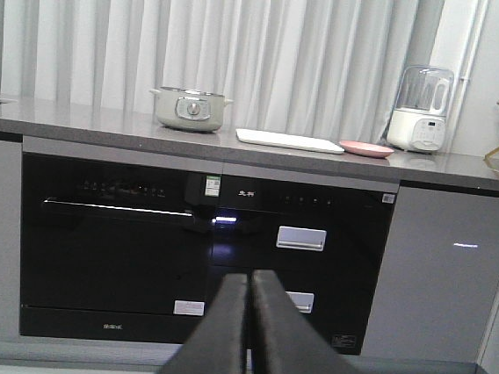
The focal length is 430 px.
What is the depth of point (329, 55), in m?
1.931
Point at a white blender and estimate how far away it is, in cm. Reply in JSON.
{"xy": [417, 126], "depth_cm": 182.4}
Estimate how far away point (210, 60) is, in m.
1.885
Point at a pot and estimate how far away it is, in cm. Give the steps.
Pixel: (192, 110)
Opposite edges: (155, 105), (222, 114)
Apparent size = √((222 − 155)² + (114 − 105)²) = 68 px
Actual size ≈ 23.9 cm
Distance = focal length × actual size / apparent size = 430 × 23.9 / 68 = 151.1 cm
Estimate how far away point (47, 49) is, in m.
1.817
